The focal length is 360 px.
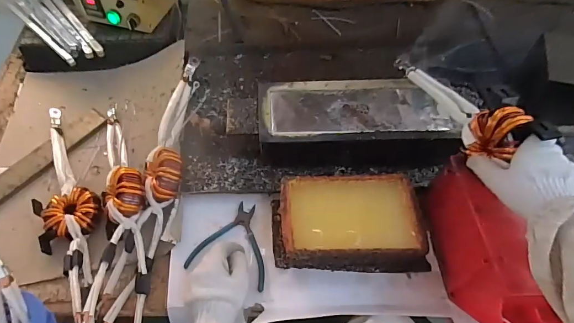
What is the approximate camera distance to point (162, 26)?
852 mm

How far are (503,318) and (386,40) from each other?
675mm

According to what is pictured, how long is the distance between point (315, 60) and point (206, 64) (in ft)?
0.825

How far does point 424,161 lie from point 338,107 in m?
0.185

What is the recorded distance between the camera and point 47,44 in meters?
0.801

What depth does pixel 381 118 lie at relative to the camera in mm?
642

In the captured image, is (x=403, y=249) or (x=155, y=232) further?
(x=155, y=232)

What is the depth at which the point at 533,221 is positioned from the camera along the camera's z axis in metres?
0.389

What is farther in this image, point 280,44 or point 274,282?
point 280,44

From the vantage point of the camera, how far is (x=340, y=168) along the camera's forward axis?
67.8 cm

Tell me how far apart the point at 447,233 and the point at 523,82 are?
43.1cm

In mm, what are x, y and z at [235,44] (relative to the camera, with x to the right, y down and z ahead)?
(-130, -280, 892)

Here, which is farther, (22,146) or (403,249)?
(22,146)

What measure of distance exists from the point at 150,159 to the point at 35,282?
278 millimetres

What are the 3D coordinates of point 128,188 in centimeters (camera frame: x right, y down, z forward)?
(-25.8, 4.3, 55.9)

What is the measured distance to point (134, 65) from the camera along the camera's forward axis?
32.82 inches

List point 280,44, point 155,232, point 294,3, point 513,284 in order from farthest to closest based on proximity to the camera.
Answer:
1. point 294,3
2. point 280,44
3. point 155,232
4. point 513,284

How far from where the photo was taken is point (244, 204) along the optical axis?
2.028 feet

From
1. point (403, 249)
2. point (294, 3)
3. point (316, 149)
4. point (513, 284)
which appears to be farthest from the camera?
point (294, 3)

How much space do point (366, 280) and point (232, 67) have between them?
546 millimetres

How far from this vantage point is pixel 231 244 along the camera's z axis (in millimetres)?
522

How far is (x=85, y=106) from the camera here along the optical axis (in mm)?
768

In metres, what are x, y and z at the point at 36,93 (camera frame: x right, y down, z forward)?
(-0.579, -0.157, 0.790)
